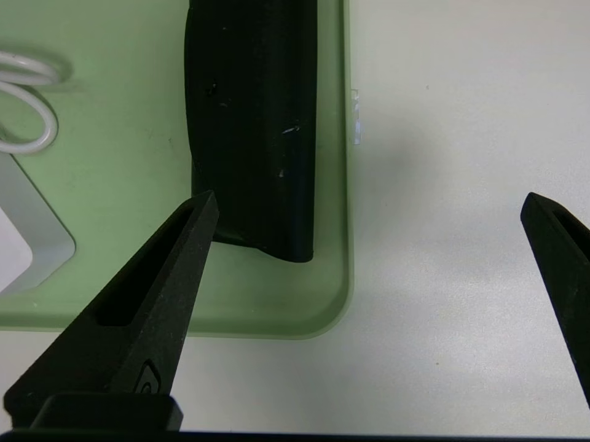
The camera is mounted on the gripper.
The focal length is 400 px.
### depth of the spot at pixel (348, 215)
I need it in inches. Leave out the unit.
8.8

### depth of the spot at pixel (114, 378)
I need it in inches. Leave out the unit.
2.6

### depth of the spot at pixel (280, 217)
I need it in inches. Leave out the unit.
7.8

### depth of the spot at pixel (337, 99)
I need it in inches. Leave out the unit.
8.8

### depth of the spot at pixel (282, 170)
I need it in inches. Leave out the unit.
7.6

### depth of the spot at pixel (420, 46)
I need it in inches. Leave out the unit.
8.3

